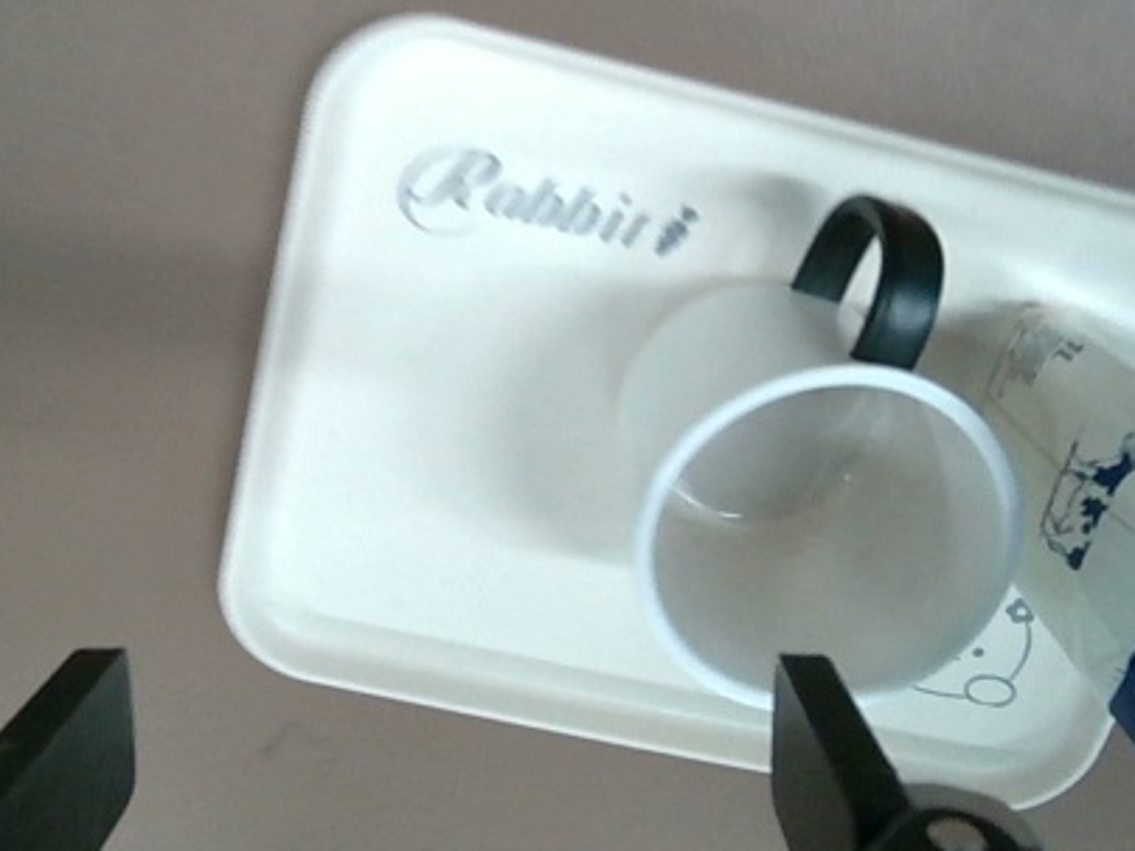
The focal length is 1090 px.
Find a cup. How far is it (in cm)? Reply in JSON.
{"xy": [827, 498], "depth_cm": 34.7}
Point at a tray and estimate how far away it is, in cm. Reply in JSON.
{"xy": [507, 203], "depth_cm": 31.8}
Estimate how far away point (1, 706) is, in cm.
37.4
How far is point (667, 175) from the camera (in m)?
0.315
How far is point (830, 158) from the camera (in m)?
0.314
